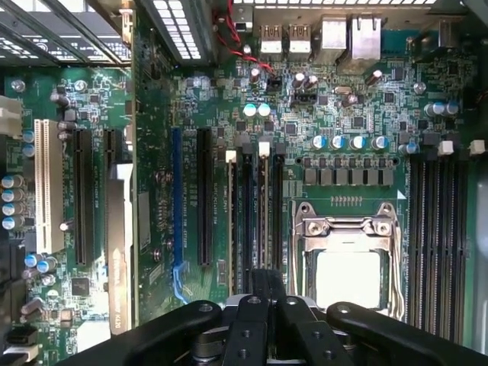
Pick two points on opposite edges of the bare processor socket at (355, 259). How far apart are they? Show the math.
Physical span ≈ 7.3 cm
Endpoints: (291, 259), (399, 260)
Span in the image = √((399 - 291)² + (260 - 259)²) = 108 px
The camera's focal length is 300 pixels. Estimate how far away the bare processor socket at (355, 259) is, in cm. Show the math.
Depth = focal length × physical span / span in the image = 300 × 7.3 / 108 = 20.3 cm
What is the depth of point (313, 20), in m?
0.176
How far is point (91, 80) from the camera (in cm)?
20.1
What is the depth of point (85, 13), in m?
0.137
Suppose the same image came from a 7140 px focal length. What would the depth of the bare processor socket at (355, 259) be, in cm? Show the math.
Depth = focal length × physical span / span in the image = 7140 × 7.3 / 108 = 482.6 cm
